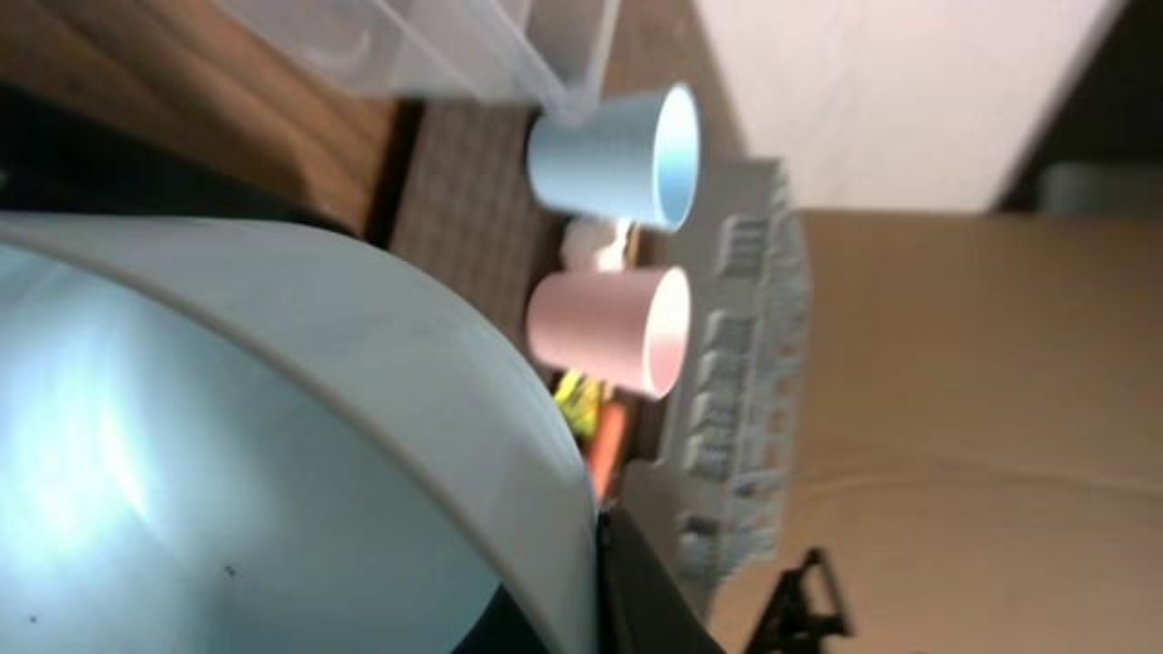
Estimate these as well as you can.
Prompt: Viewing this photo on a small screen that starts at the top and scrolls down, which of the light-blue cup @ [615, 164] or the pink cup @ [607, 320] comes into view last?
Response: the pink cup

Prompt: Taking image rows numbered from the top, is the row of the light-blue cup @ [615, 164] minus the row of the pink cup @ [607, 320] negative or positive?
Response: negative

